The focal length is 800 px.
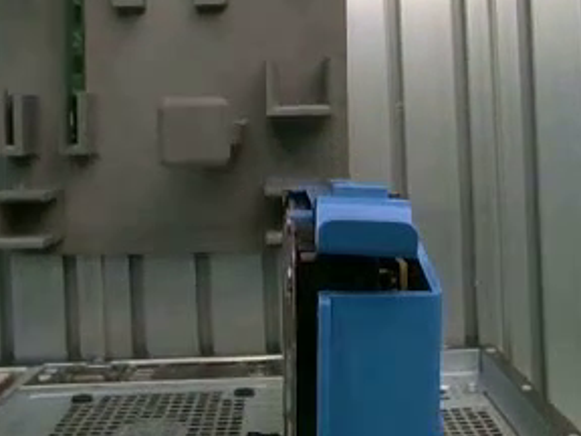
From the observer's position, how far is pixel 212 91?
46.3 cm

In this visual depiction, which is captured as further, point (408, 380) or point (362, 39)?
point (362, 39)

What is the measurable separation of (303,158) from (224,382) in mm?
134

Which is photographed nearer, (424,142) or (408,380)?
(408,380)

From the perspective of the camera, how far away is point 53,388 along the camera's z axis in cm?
43.2

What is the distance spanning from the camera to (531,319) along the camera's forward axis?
486 millimetres

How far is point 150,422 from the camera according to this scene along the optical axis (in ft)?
1.236

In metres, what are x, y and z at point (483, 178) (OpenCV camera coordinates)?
(0.115, -0.024, 0.477)

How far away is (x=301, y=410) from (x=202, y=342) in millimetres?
363

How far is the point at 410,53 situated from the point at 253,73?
9.5 cm

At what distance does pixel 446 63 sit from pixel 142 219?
20.3 cm

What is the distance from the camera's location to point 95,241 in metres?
0.472

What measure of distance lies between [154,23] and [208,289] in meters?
0.161

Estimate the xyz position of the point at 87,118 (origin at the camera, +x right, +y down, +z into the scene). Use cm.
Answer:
(-11.5, -5.7, 44.9)

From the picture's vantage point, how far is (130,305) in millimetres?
484

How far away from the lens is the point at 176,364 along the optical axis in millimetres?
465

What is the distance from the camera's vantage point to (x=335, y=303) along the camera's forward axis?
0.405ft

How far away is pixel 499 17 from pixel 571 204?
0.397 ft

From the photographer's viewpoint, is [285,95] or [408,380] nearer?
[408,380]

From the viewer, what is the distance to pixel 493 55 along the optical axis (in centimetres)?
47.1

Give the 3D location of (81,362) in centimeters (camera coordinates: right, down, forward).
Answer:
(-12.2, 8.4, 48.0)
